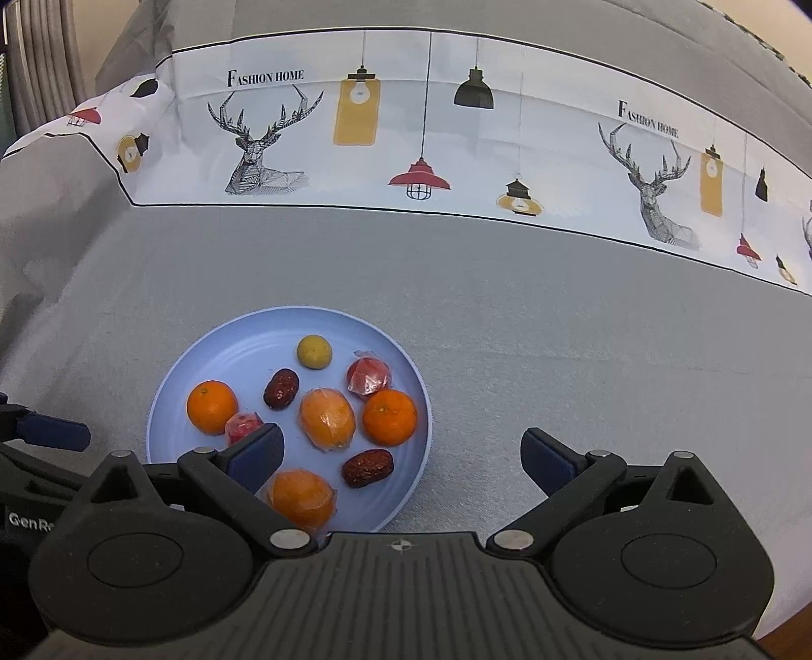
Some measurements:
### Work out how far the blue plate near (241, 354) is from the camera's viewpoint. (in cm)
Maybe 29.1 cm.

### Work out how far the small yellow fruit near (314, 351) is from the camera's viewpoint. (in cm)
Maybe 28.0 cm.

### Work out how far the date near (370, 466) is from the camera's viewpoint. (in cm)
Maybe 22.6 cm.

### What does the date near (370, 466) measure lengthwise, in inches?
Estimated 1.3 in.

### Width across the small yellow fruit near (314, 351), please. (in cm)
About 2.8 cm, judging by the image.

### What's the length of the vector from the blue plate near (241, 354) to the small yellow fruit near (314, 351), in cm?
6.6 cm

